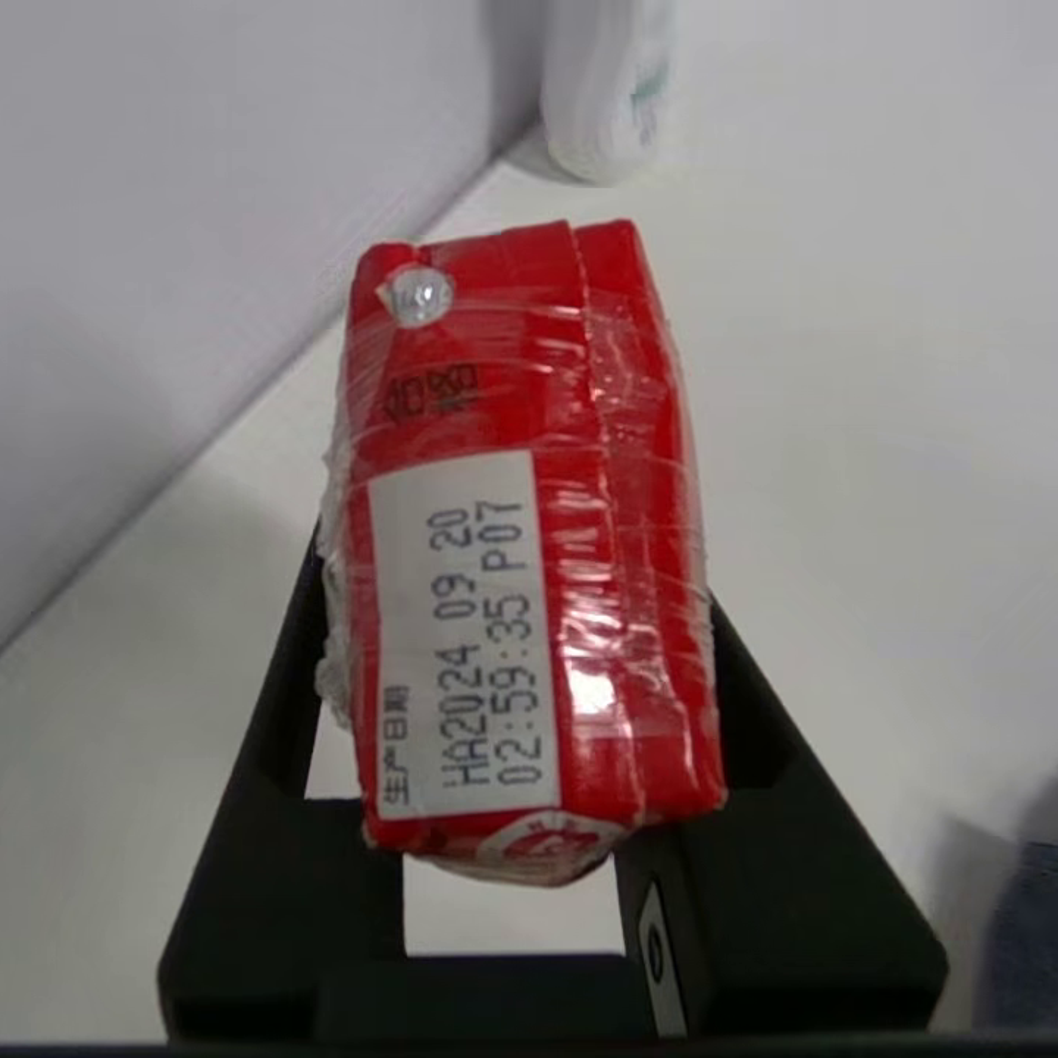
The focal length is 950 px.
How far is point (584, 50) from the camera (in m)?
0.309
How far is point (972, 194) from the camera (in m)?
0.328
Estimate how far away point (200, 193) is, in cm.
25.9
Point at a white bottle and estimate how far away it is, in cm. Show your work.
Pixel: (619, 41)
Edges: (543, 84), (663, 94)
Apparent size = √((663 - 543)² + (94 - 84)²) = 120 px
True size ≈ 4.1 cm
Distance from the camera = focal length · true size / apparent size = 950 · 4.1 / 120 = 32.5 cm
